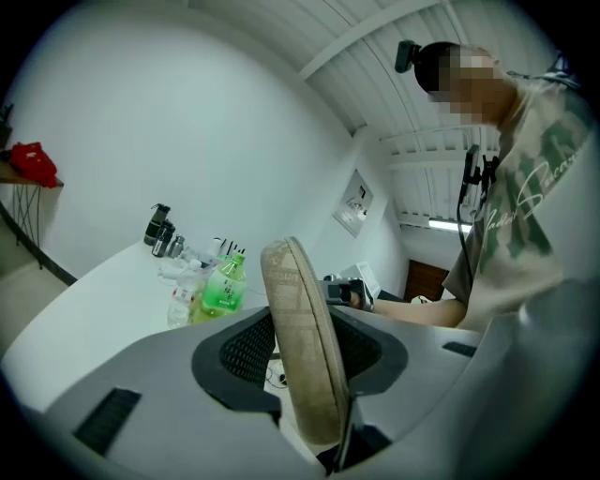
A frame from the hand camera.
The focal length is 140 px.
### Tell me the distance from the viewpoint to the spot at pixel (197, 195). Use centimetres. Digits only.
83.8

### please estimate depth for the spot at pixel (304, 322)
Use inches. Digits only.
3.3

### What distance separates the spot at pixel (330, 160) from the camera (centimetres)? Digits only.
137.5

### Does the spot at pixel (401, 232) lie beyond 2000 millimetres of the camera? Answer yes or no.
Yes.

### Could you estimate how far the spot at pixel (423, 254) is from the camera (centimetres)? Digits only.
315.7

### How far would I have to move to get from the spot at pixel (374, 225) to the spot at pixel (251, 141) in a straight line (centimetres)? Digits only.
164.9

